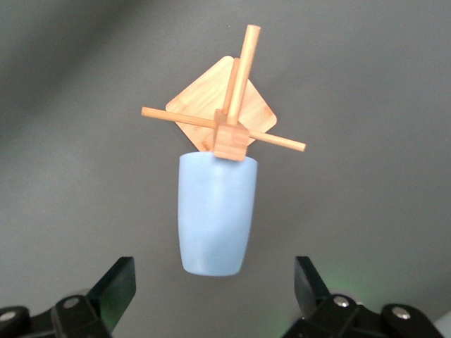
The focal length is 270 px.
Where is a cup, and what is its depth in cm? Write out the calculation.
Location: (216, 186)
Edge pixels: (178, 211), (251, 217)
Size in pixels = √((251 - 178)² + (217 - 211)²) = 73 px
Physical size ≈ 6.9 cm
Distance = focal length · physical size / size in pixels = 270 · 6.9 / 73 = 25.5 cm
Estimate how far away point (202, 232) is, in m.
0.239
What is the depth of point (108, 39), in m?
0.496
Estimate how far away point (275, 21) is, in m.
0.500
